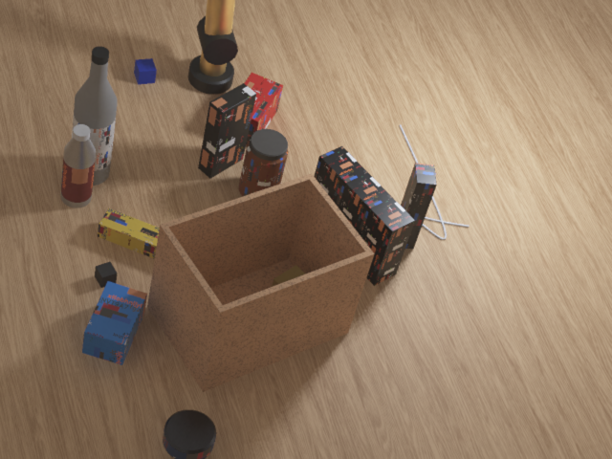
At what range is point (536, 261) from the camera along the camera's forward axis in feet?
8.893

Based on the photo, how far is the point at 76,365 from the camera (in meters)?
2.360

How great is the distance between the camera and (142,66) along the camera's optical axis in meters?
2.823

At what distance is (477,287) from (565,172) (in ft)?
1.313

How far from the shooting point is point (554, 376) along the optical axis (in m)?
2.530

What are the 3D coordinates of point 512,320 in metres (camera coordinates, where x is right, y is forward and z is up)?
(0.382, 2.599, -0.169)

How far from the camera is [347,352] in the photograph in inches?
97.71

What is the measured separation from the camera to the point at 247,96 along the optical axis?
260.9 cm

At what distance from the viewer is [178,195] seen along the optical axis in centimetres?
265.7

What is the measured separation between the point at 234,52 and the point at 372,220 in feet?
1.652

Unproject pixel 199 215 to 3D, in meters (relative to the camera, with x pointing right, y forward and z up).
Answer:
(-0.177, 2.336, 0.023)

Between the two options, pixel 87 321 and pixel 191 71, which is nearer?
pixel 87 321

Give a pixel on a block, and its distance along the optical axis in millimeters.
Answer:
(105, 273), 2464 millimeters

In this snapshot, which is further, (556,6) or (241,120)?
(556,6)

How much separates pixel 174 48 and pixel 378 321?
78.2cm

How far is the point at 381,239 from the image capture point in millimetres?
2519

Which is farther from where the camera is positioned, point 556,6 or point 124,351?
point 556,6

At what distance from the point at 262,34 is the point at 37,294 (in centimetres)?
85.8
